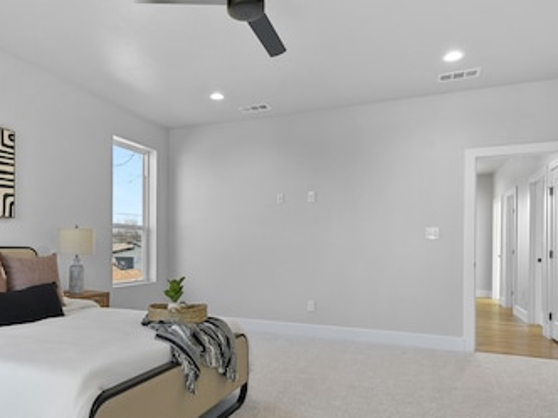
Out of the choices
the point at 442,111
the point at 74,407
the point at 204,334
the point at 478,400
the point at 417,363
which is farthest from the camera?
the point at 442,111

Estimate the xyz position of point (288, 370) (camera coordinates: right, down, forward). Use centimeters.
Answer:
(6, 140, 379)

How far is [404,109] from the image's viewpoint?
5.23 m

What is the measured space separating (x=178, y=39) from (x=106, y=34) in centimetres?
55

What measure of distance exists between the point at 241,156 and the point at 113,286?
2284mm

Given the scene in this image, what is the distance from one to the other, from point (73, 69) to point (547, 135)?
4.54 meters

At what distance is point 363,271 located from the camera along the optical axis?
17.1 feet

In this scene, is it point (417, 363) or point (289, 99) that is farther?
point (289, 99)

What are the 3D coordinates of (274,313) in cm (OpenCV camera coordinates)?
(-8, 131, 552)

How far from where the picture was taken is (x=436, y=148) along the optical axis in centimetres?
507

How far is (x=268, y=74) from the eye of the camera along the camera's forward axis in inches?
174

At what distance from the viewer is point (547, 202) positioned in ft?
20.0

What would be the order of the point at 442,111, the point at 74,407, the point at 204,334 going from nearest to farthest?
1. the point at 74,407
2. the point at 204,334
3. the point at 442,111

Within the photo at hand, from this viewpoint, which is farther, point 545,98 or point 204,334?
point 545,98

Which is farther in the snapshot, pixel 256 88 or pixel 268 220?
pixel 268 220

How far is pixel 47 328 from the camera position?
2.33 meters

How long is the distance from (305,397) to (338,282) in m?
2.27

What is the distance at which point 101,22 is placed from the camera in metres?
3.26

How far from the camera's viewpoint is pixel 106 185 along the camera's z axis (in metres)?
4.83

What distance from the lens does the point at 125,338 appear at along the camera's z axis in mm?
2155

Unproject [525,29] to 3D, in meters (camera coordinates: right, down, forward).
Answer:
(1.77, -1.29, 3.71)

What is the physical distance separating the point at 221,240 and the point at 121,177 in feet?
4.91

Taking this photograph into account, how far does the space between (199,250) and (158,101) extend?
6.52ft
